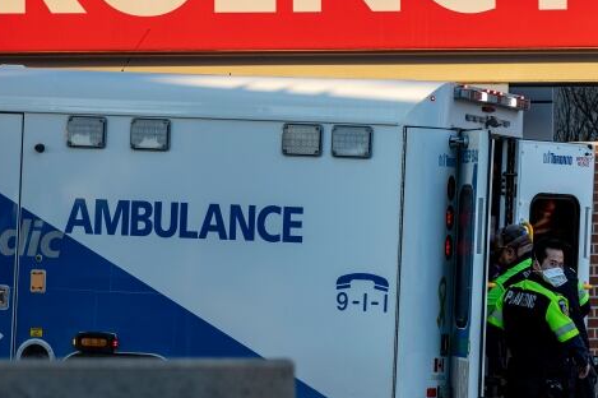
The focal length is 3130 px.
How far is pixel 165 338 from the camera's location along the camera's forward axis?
18.6 meters

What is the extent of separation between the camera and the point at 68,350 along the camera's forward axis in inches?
730

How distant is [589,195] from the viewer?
21.5 metres

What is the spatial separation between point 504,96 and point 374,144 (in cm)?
175

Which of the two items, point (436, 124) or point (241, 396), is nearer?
point (241, 396)

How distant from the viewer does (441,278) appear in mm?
18794

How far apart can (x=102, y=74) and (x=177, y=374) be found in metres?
10.8

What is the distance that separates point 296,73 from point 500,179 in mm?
5367

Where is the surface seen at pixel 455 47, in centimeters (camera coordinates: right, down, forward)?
(126, -121, 2509)

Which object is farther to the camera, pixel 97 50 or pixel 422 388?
pixel 97 50

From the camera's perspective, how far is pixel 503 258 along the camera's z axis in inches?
750

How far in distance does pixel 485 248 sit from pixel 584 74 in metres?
6.42

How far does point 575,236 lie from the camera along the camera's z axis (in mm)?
21558

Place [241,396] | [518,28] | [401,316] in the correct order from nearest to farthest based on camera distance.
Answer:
1. [241,396]
2. [401,316]
3. [518,28]

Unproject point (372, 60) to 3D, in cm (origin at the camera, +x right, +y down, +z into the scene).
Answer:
(60, -112, 2538)

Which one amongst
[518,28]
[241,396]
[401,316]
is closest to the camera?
[241,396]

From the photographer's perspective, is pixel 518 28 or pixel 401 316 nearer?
pixel 401 316

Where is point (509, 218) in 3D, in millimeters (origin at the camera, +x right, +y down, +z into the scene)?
(1398, 131, 20757)

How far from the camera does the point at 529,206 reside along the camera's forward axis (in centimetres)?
2083

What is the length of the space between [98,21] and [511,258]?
304 inches

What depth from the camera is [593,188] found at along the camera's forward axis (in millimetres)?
22746

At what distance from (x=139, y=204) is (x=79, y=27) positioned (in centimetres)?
734

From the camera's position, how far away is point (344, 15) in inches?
996
